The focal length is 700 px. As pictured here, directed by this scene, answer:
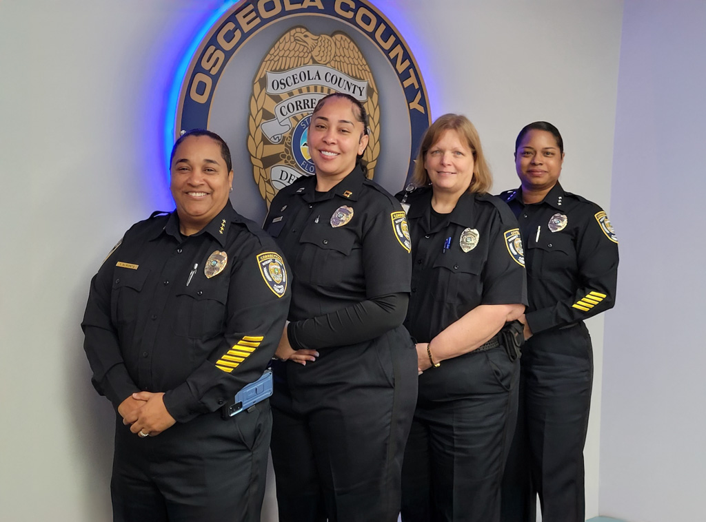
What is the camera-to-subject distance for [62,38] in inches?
78.4

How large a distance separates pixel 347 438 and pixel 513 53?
6.91 feet

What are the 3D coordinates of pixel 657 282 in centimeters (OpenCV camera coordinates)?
(155, 11, 354)

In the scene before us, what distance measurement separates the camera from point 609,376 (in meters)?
3.77

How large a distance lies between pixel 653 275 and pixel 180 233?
2573 mm

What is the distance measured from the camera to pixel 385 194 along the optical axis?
2146 millimetres

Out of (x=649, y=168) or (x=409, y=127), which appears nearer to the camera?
(x=409, y=127)

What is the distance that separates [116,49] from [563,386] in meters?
1.99

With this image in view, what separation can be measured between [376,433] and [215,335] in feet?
1.87

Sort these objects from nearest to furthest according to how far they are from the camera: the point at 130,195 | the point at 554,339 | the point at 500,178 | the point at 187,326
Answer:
the point at 187,326 < the point at 130,195 < the point at 554,339 < the point at 500,178

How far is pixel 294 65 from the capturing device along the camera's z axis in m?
2.57

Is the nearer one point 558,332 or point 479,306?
point 479,306

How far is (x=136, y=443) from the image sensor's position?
72.4 inches

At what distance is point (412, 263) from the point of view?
241 centimetres

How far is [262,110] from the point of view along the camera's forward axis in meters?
2.51

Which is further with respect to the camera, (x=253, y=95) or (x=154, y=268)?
(x=253, y=95)

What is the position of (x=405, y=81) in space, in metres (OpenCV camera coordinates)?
(0.21, -0.74, 2.87)

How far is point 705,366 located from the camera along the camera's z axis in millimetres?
3395

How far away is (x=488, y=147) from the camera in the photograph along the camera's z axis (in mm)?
3240

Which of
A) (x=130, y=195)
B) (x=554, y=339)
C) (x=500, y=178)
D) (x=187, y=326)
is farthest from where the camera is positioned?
(x=500, y=178)

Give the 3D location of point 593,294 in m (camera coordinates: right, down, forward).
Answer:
(0.92, 0.13, 2.66)

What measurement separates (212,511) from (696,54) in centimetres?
305

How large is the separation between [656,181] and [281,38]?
210cm
